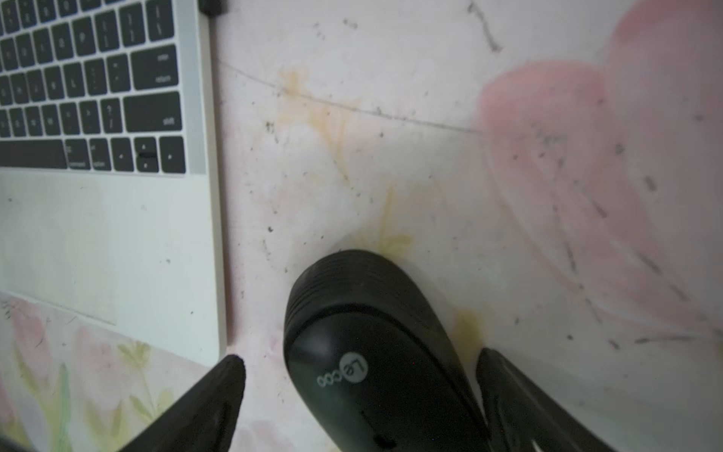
How far would I have to move to get from the surface at (571, 81) to the surface at (182, 290) in a straight line? No need to be exact. Best guess: 7 in.
How far would I have to move to get from the surface at (468, 353) to the surface at (582, 126) in a straight line? No need to be exact. Best guess: 3 in.
How far would I have to move to get from the surface at (657, 76) to the surface at (219, 320) in a straight line? No need to be exact. Best guess: 7 in.
